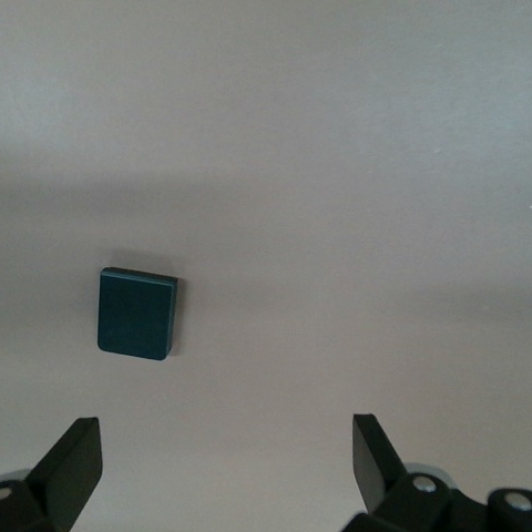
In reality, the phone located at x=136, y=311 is 7.2 centimetres wide.
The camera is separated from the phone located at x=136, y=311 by 40.9 centimetres.
